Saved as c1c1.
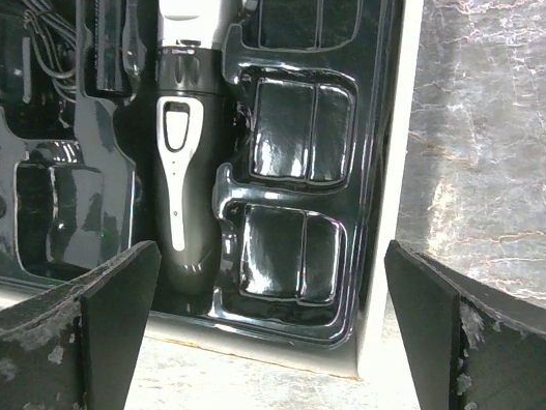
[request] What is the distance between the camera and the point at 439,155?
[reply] Looks like 209 mm.
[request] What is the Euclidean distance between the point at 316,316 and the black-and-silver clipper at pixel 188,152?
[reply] Somewhere around 95 mm.
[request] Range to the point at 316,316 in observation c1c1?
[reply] Approximately 185 mm.
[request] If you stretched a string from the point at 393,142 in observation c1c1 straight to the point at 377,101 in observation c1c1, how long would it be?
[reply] Best guess: 18 mm.
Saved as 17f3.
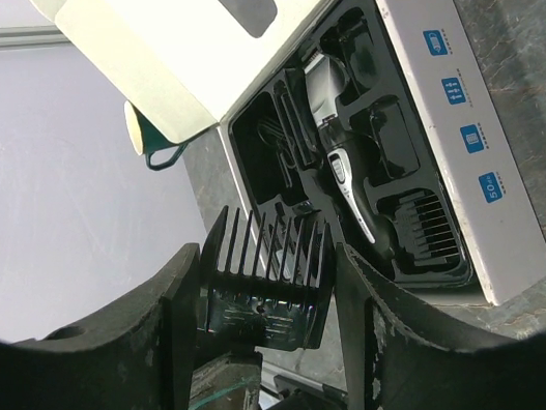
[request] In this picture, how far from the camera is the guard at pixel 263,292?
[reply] 144 mm from the camera.
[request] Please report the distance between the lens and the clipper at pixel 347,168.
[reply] I'd estimate 299 mm.
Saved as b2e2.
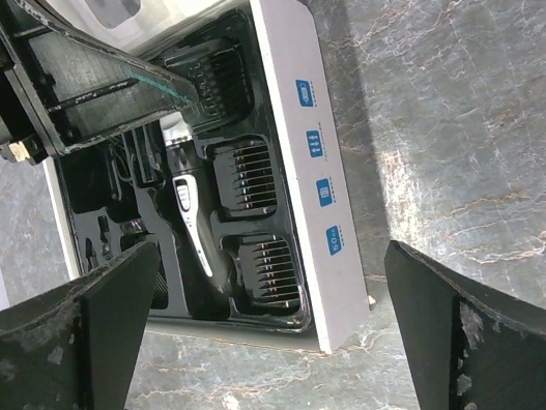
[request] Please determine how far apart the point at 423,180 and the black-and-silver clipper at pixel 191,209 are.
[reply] My estimate is 154 mm.
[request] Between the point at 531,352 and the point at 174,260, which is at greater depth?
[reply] I'd go with the point at 174,260.
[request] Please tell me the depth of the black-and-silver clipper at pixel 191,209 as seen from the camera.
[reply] The black-and-silver clipper at pixel 191,209 sits about 284 mm away.
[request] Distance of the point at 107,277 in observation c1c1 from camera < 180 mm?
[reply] yes
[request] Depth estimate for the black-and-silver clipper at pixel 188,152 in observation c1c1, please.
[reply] 190 mm or so.
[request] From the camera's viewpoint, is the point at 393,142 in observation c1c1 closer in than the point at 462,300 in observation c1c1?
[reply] no
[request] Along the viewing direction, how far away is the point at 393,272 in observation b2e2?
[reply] 141 mm from the camera.
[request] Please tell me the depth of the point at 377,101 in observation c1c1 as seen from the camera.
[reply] That's 159 mm.
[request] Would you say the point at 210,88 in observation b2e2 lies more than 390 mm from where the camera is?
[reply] no
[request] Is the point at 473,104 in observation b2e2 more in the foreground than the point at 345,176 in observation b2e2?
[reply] yes
